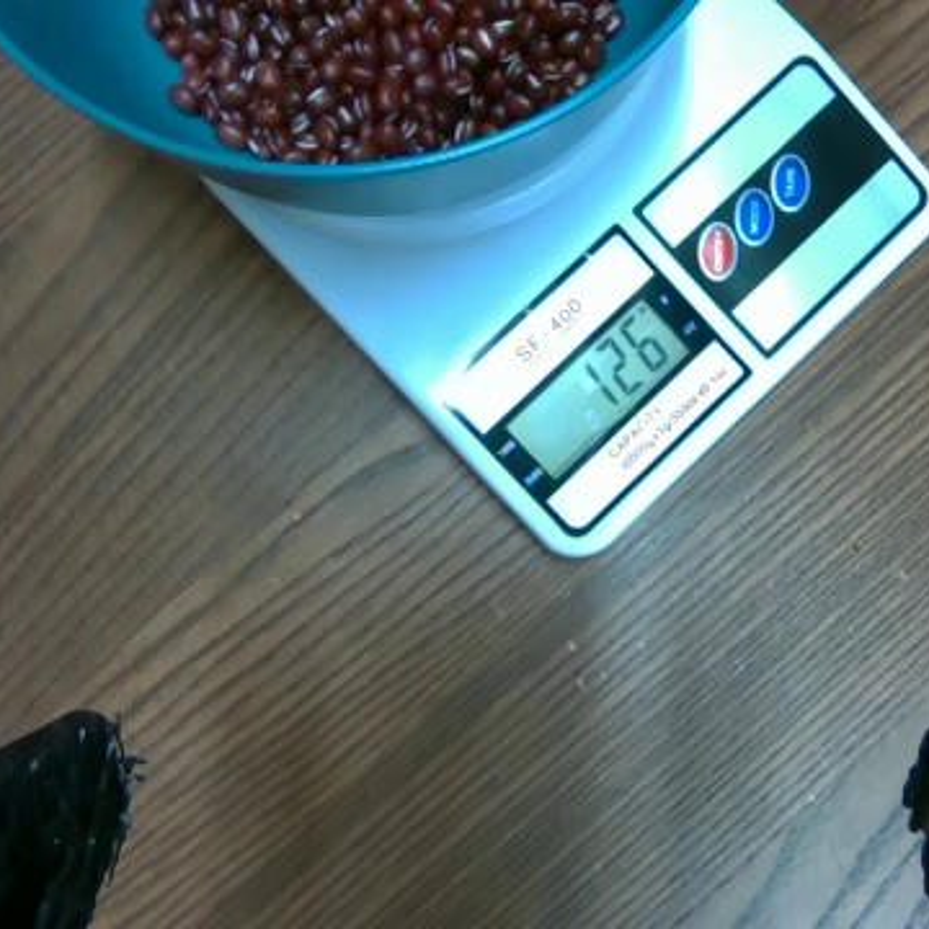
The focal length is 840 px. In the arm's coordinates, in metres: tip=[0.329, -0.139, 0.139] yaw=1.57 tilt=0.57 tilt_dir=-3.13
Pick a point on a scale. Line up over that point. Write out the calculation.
Scale: pixel (584, 313)
Where the gripper would land: (532, 642)
Error right in the image ≈ 0.013 m
Error up in the image ≈ 0.089 m
Image right, in the arm's axes = (cos(yaw), sin(yaw)) = (cos(1.57), sin(1.57)) = (0.001, 1.000)
Image up, in the arm's axes = (-sin(yaw), cos(yaw)) = (-1.000, 0.001)
Move = error right × image right + error up × image up = 0.013 × (0.001, 1.000) + 0.089 × (-1.000, 0.001) = (-0.089, 0.013) m
New position = tip + move = (0.329, -0.139) + (-0.089, 0.013) = (0.240, -0.126) m
Length of the move = √((-0.089)² + 0.013²) = 0.090 m
Lined up before the move (within 0.02 m)? 0.090 ≥ 0.02, so no
